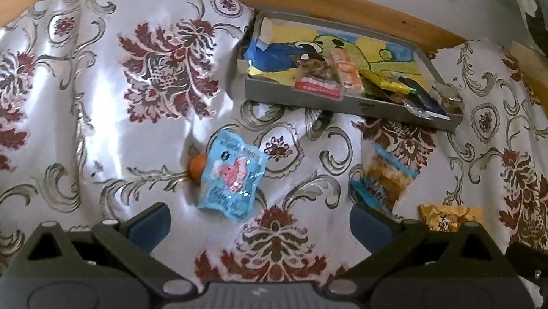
Determine whether the light blue packet at (x=234, y=170) is wider than 12 centimetres. Return JSON.
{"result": false}
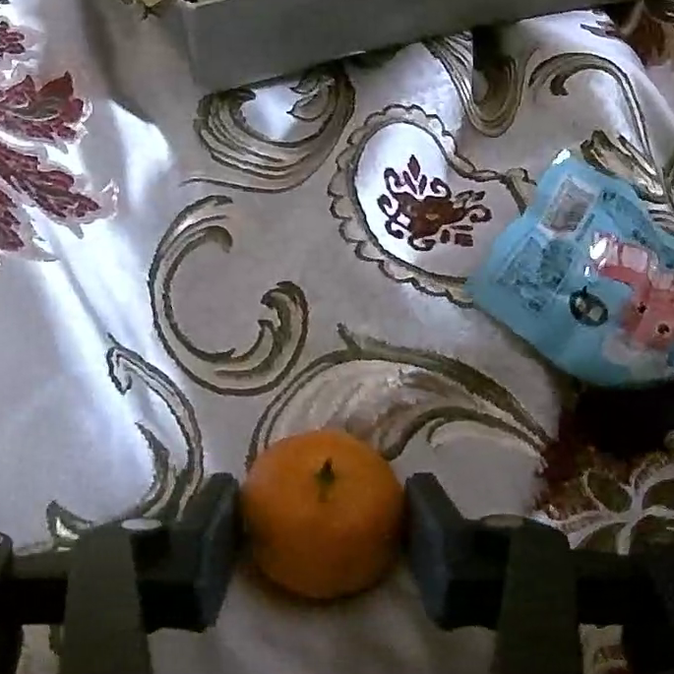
Determine whether the orange at (x=324, y=497) is wider than 5 centimetres. Return JSON.
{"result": false}
